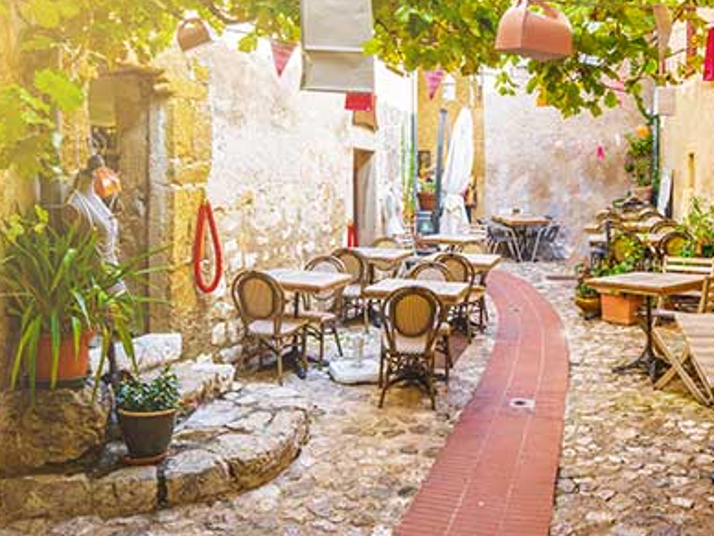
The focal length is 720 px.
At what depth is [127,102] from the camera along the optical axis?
5.73 metres

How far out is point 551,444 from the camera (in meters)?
4.70

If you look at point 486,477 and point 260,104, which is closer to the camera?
point 486,477

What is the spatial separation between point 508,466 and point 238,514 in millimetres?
1612

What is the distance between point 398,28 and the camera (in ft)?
12.0

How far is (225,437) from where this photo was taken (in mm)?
4380

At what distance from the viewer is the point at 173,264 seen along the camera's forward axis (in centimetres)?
577

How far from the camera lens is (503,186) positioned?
52.7 ft

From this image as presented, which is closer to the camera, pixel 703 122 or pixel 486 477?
pixel 486 477

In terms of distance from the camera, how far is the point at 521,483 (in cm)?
411

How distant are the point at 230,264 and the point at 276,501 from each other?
3074 millimetres

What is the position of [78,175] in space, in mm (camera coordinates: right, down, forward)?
(-1453, -492, 3943)

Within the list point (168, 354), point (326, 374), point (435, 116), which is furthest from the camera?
point (435, 116)

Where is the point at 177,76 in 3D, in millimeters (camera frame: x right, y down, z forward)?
(-1370, -1488, 5665)

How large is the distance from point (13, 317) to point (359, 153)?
309 inches

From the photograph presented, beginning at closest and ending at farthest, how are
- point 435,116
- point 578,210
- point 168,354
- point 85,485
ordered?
point 85,485
point 168,354
point 578,210
point 435,116

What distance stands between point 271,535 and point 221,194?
351cm

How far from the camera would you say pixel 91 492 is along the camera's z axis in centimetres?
386

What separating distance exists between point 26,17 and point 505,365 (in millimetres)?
5035

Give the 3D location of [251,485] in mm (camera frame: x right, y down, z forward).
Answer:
(-568, 1192, 4123)

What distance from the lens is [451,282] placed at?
23.1 ft

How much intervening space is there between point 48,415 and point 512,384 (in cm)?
370

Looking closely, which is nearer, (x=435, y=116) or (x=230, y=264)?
(x=230, y=264)
